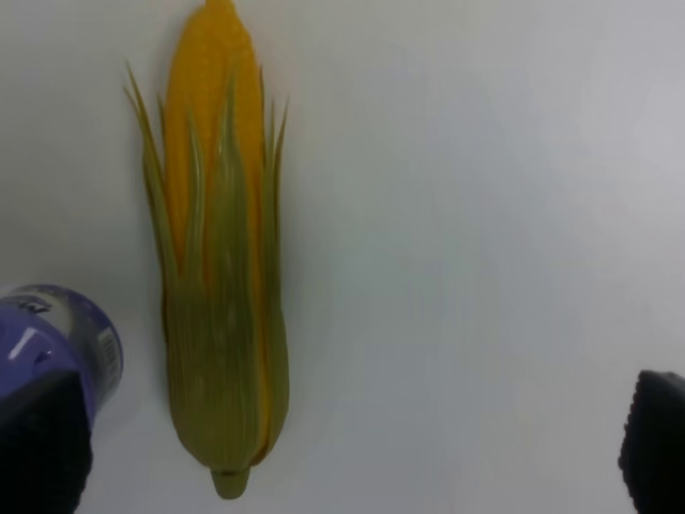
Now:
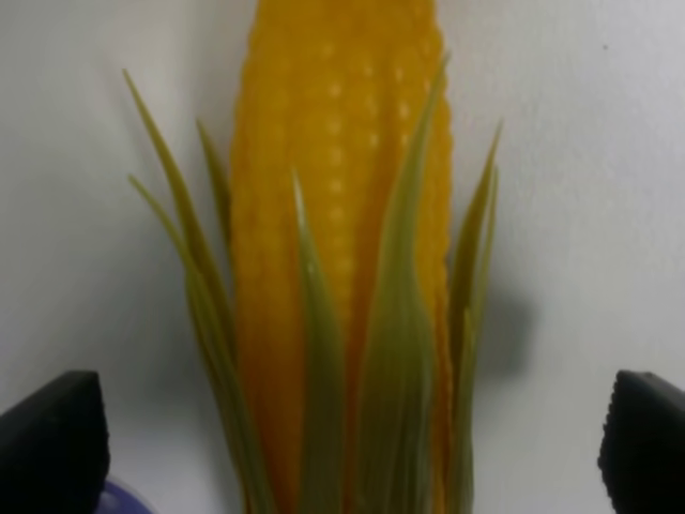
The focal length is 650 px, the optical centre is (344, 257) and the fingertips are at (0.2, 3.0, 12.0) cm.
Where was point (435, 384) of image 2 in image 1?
[250, 208]
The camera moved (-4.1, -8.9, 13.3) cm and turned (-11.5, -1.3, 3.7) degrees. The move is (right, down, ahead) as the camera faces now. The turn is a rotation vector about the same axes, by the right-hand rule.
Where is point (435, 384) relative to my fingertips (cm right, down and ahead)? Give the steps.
Match in image 1: (250, 208)
Lens distortion: small
Without the rotation = (250, 208) rotated by (11.5, 1.3, -3.7) degrees = (255, 79)
Shift in y = 79 - 384 = -305 px
Pixels from centre = 79 - 257 = -178 px
Depth = (focal length × move down - pixels from centre × move ahead) / shift = (650 × (-8.9) - (-178) × 13.3) / (-305) = (-5785 - (-2367.4)) / (-305) = -3417.6 / (-305) = 11.2 cm
Right of the camera = (x - centre x) × depth / focal length = (435 - 344) × 11.2 / 650 = 1.6 cm
Down from the camera = (y - centre y) × depth / focal length = (384 - 257) × 11.2 / 650 = 2.2 cm
Offset = (right, down, depth) - fingertips = (1.6, 2.2, 11.2) - (0.2, 3.0, 12.0) = (1.4, -0.8, -0.8) cm
Between the fingers? maybe
